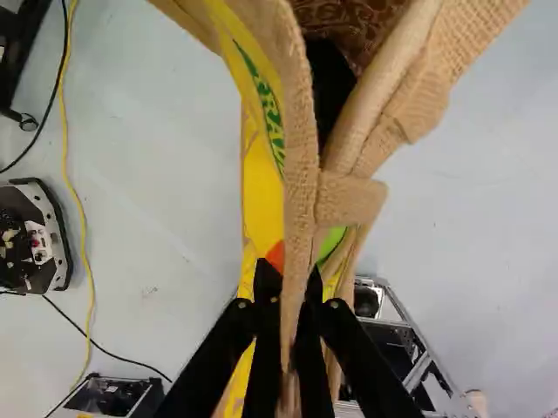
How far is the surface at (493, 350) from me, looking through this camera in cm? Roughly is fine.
88cm.
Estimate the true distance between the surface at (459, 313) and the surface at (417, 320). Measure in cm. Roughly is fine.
17cm.
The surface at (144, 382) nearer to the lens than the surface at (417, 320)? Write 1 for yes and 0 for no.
0
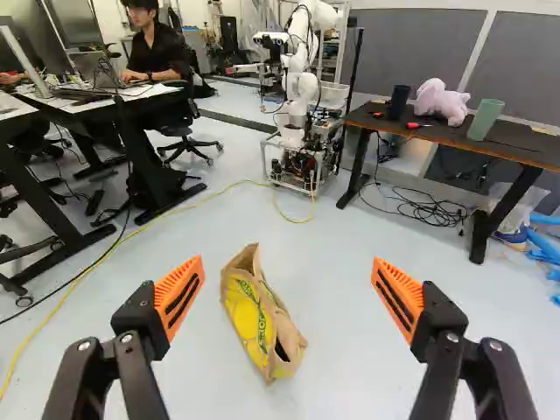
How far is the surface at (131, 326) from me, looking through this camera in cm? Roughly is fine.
11cm.
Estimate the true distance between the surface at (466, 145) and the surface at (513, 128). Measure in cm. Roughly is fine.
47cm.
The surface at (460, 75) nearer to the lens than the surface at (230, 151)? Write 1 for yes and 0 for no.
1
